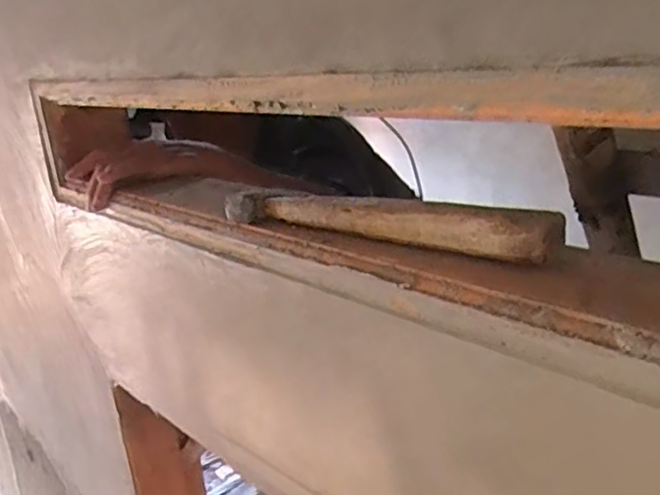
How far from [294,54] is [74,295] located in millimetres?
577

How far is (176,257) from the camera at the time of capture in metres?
0.58

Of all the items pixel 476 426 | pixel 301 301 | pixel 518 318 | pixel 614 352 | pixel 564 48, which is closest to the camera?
pixel 564 48

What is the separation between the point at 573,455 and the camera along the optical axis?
31.2cm

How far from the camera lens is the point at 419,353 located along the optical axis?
37.4 centimetres

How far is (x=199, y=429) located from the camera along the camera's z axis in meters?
0.65

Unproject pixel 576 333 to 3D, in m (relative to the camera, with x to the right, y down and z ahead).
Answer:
(0.123, 0.043, 0.297)

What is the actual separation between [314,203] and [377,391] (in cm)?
14.7

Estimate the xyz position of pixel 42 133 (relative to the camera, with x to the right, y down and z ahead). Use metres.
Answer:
(-0.371, -0.147, 0.764)

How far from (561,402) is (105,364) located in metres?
0.65

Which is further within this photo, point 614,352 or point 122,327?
point 122,327

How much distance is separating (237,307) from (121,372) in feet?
1.10

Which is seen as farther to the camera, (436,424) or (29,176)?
(29,176)

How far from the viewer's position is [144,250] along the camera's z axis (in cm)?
62.8

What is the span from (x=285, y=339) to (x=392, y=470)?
0.417ft

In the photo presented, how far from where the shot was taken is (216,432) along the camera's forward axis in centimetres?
61.8

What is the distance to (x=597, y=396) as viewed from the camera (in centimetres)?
29.1

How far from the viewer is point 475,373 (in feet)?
1.13

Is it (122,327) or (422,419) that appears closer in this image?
(422,419)

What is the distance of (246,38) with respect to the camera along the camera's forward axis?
1.334 feet

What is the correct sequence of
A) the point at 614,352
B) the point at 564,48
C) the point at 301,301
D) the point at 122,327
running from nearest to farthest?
the point at 564,48 < the point at 614,352 < the point at 301,301 < the point at 122,327

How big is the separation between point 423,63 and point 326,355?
227 millimetres

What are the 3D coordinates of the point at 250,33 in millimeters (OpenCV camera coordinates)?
(-55, -147, 402)
